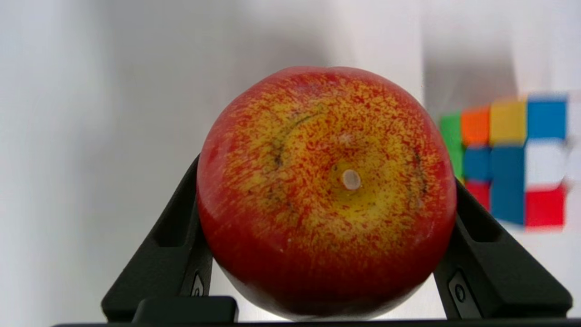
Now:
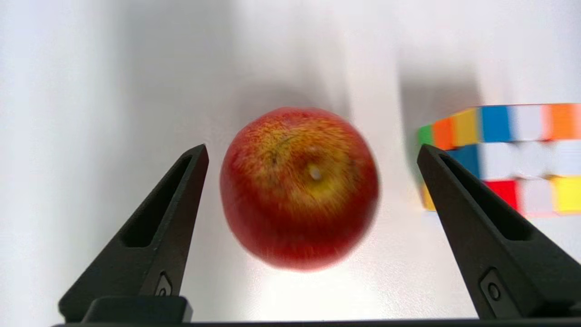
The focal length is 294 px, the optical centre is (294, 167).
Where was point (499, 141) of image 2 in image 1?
[547, 142]
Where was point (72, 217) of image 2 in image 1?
[39, 208]
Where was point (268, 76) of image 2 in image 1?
[271, 47]
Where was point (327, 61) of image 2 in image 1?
[342, 31]
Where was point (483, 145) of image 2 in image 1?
[527, 144]
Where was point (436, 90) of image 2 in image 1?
[466, 72]
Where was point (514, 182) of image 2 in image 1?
[560, 191]
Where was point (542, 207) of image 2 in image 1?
out of view
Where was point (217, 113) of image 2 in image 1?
[210, 90]
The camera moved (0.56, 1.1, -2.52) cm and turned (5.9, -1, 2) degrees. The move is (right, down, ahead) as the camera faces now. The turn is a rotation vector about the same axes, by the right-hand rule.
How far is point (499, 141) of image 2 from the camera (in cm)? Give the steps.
Match in image 1: (547, 142)
Lens distortion: small
With the camera's turn undone = (547, 142) rotated by (-5.9, 1, -2) degrees = (554, 163)
Shift in x = 554 - 499 = 55 px
Pixels from centre = 554 - 294 = 260 px
Depth = (focal length * move right - pixels from centre * move ahead) / shift = (294 * 0.56 - 260 * (-2.52)) / 55 = (164.64 - (-655.2)) / 55 = 819.84 / 55 = 14.9 cm
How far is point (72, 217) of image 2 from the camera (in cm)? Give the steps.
Match in image 1: (39, 208)
Lens distortion: small
With the camera's turn undone = (39, 208) rotated by (-5.9, 1, -2) degrees = (45, 247)
Shift in y = 247 - 217 = 30 px
Pixels from centre = 247 - 167 = 80 px
Depth = (focal length * move down - pixels from centre * move ahead) / shift = (294 * 1.1 - 80 * (-2.52)) / 30 = (323.4 - (-201.6)) / 30 = 525 / 30 = 17.5 cm
